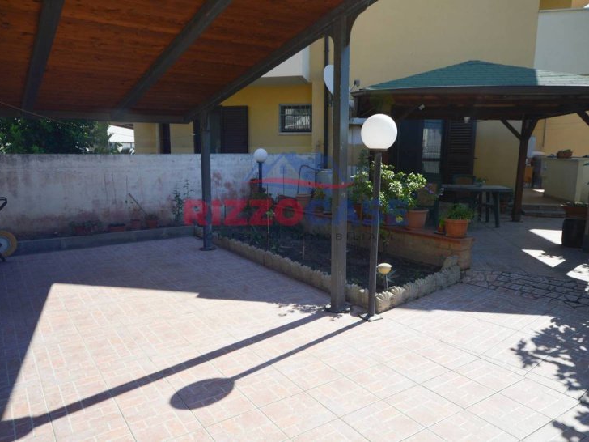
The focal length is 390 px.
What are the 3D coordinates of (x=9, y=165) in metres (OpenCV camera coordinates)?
(-5.91, -1.15, 8.36)

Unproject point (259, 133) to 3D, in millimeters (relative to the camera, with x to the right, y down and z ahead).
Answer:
(-1197, -3002, 13553)

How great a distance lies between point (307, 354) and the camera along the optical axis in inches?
160

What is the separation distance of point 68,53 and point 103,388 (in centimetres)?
402

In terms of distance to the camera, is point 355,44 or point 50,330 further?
point 355,44

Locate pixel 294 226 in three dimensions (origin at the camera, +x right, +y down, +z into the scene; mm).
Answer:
(-5, 132, 9847)

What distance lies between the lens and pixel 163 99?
288 inches

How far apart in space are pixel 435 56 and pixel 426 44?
45 centimetres

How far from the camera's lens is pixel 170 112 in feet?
27.2

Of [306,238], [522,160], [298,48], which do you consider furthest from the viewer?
[522,160]

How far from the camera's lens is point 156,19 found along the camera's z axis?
4.30 meters

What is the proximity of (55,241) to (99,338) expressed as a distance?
498cm

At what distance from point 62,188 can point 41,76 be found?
13.7ft

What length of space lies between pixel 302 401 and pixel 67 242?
7.31 metres

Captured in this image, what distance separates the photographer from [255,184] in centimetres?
1135

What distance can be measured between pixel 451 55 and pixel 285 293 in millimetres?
10211

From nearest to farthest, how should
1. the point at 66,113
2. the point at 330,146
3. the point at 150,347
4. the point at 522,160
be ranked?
the point at 150,347 → the point at 66,113 → the point at 522,160 → the point at 330,146

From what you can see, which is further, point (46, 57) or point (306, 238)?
point (306, 238)

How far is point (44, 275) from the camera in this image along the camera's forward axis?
6737 mm

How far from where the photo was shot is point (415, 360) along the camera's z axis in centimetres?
391

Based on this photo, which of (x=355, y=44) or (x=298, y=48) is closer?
(x=298, y=48)

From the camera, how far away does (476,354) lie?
13.2 ft

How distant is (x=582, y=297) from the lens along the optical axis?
540 centimetres
